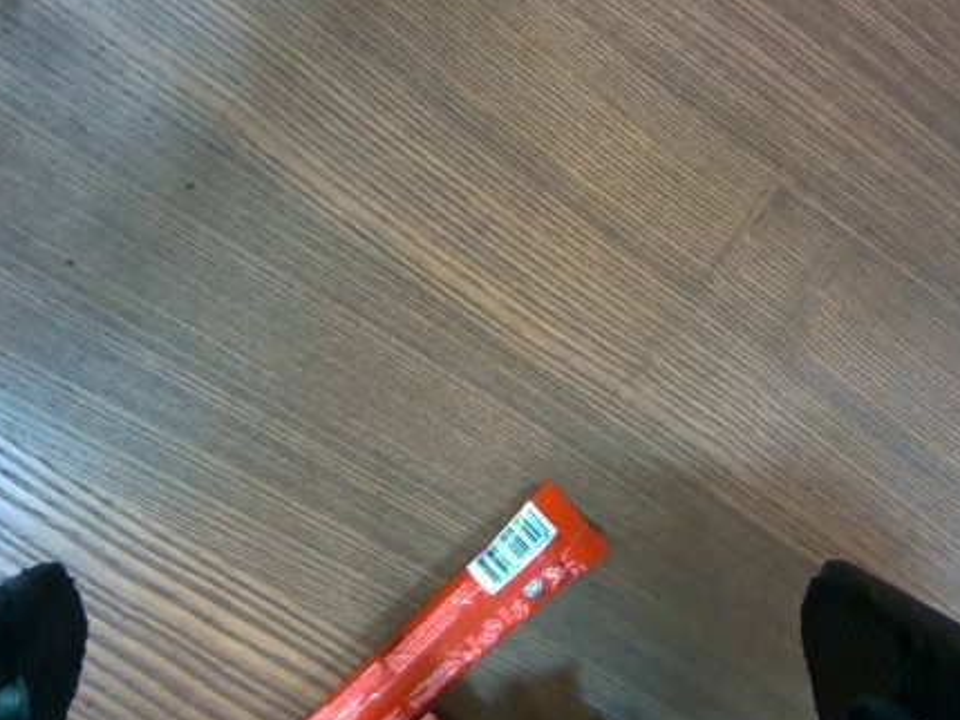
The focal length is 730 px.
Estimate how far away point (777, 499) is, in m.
0.272
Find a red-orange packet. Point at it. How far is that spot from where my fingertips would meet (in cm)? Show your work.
Where the fingertips would meet: pixel (443, 604), depth ≈ 9.5 cm
Red-orange packet: pixel (547, 546), depth ≈ 25.8 cm
Ahead = object depth - fingertip depth = 25.8 - 9.5 = 16.3 cm
Right of the fingertips ≈ 3.5 cm
Down from the fingertips ≈ 3.7 cm
Total distance = sqrt(ahead^2 + right^2 + down^2) = sqrt(16.3^2 + 3.5^2 + 3.7^2) = 17.1 cm
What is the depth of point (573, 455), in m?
0.260
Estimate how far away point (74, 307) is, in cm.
23.5
